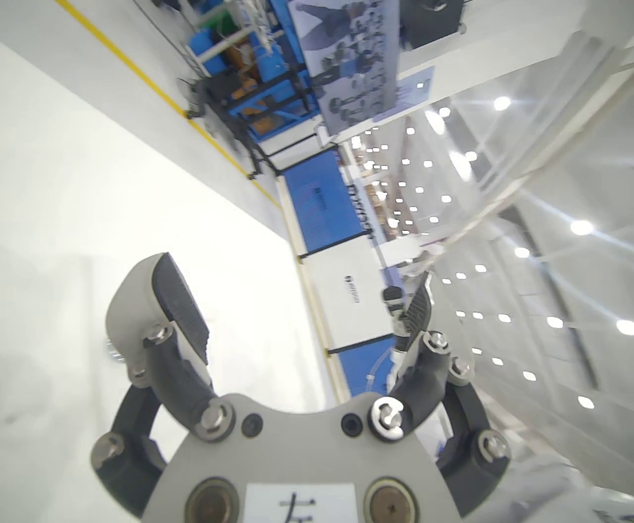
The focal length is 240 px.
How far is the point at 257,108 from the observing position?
247.5cm

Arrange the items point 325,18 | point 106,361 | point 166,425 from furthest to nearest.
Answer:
point 325,18 > point 166,425 > point 106,361

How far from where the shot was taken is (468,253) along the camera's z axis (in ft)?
22.428

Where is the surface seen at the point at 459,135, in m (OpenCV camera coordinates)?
(3.835, -3.195, 5.799)

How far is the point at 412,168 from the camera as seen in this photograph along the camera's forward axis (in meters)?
7.094

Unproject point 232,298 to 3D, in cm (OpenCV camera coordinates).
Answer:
(-14.4, 7.0, 45.0)

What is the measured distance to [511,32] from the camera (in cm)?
249.8

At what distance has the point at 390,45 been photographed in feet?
6.119

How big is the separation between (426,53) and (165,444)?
4022 mm

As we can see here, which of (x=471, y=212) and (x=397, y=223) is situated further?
(x=397, y=223)

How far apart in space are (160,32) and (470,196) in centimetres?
690.4

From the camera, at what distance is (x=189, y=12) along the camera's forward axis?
8.393 feet

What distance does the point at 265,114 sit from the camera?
7.608ft

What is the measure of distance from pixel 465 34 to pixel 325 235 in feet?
9.936

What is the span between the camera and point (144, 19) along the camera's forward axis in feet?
5.608

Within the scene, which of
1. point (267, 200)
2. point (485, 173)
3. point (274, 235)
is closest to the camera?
point (274, 235)

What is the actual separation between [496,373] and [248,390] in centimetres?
843.9

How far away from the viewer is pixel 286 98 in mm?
2237

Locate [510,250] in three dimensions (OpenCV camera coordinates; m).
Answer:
(5.247, -0.296, 5.934)

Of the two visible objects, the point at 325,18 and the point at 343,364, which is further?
the point at 343,364

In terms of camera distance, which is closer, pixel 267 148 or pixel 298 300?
pixel 298 300

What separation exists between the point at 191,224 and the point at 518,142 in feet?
23.300

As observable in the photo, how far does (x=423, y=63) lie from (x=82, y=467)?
3946 millimetres
